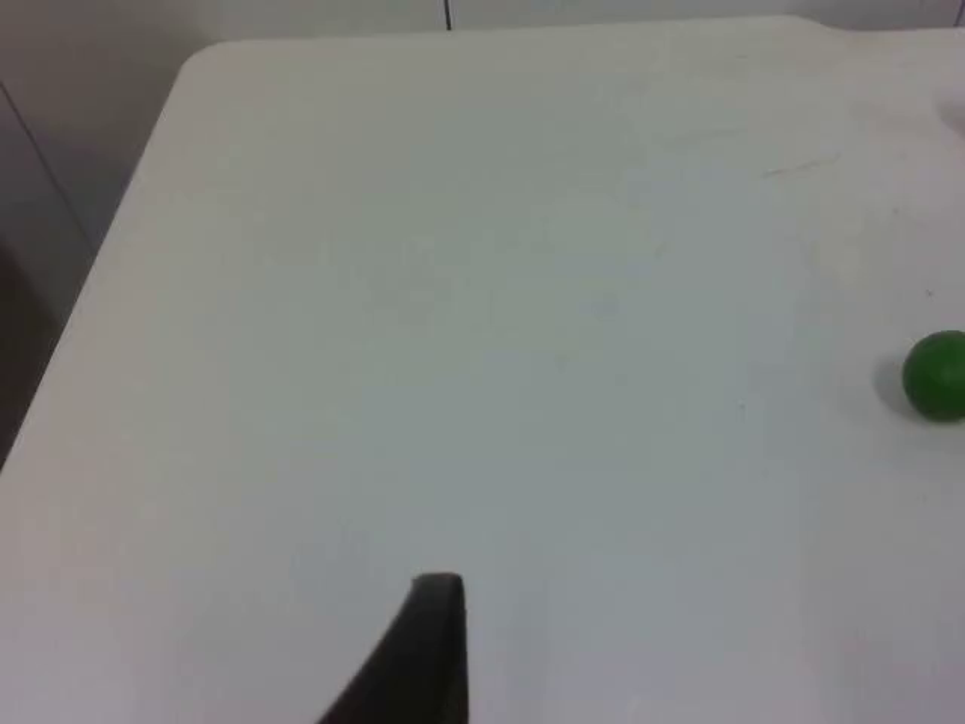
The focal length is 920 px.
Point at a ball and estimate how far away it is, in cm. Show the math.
Location: (935, 374)
Opposite edges: (932, 334), (932, 421)
Span in the image = 421 - 334 = 87 px
Physical span ≈ 4.4 cm
Depth = focal length × physical span / span in the image = 920 × 4.4 / 87 = 46.5 cm
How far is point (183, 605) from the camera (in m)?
0.424
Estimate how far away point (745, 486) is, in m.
0.450
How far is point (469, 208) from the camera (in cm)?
60.1
